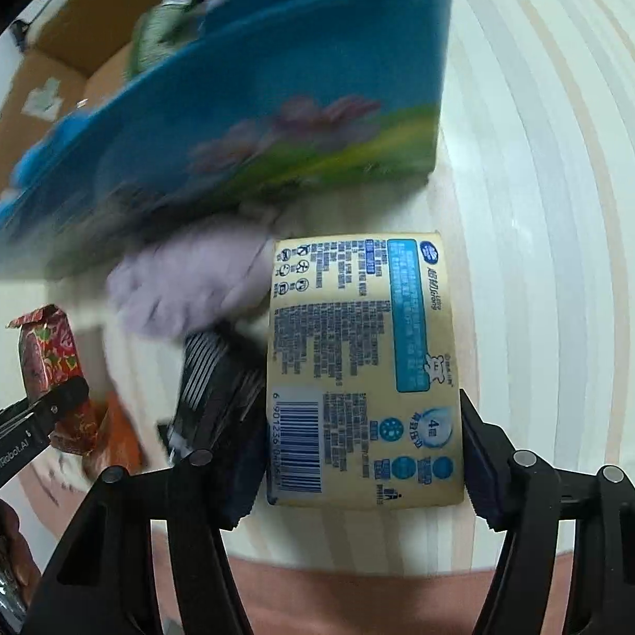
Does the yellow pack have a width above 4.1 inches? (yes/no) No.
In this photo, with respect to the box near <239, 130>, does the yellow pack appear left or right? Right.
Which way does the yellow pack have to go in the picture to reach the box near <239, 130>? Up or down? Up.
